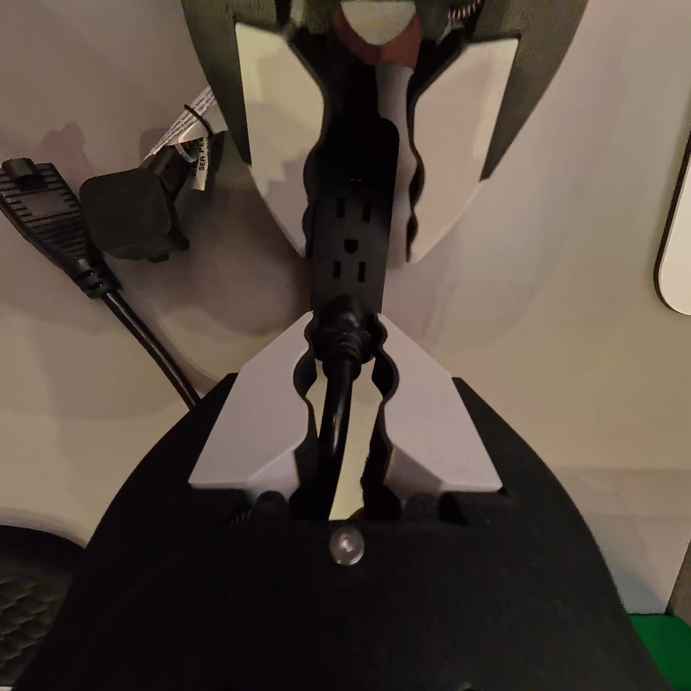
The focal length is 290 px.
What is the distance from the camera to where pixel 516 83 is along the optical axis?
8.4cm

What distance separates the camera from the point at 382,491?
202mm

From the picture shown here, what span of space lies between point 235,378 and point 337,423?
36 millimetres

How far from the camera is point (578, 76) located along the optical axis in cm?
15.5

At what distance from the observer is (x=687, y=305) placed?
18.1cm

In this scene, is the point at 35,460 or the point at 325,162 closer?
the point at 325,162

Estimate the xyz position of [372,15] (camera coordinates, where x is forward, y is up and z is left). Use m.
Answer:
(0.095, 0.109, -0.009)

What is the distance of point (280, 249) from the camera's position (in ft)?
0.56

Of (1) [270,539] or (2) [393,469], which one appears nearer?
(1) [270,539]

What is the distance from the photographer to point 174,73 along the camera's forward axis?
0.490ft

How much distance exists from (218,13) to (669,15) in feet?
0.75

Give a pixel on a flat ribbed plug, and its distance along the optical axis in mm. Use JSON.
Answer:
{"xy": [41, 209], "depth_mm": 140}

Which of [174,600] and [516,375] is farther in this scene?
[516,375]

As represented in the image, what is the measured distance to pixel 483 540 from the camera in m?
0.05

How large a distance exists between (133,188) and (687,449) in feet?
1.23

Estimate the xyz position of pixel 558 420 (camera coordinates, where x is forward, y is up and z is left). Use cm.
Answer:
(20.0, -5.2, -14.7)

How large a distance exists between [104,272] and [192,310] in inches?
1.85

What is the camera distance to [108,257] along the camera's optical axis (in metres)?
0.17

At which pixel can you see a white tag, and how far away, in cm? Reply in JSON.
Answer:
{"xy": [202, 168], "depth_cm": 14.7}
